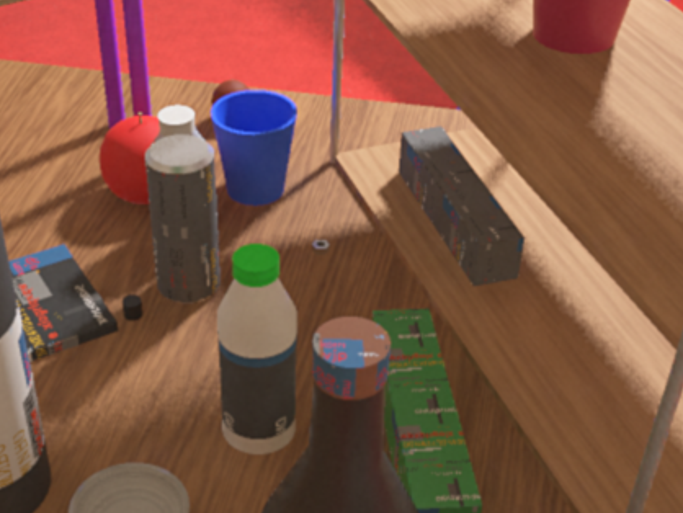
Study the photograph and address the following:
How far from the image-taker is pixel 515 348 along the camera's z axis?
880 mm

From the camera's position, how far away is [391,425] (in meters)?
0.787

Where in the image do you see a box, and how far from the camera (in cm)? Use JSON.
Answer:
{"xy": [427, 432], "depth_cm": 75.8}

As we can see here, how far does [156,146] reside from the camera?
0.862 meters

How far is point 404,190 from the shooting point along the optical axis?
105.0 centimetres

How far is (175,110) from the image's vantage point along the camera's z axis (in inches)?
36.93

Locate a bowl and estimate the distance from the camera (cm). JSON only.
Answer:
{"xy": [129, 510], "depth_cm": 74.0}

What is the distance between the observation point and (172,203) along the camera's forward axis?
857 mm

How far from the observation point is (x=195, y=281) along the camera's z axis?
90.5 cm

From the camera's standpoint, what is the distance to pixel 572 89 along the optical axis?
0.824 meters
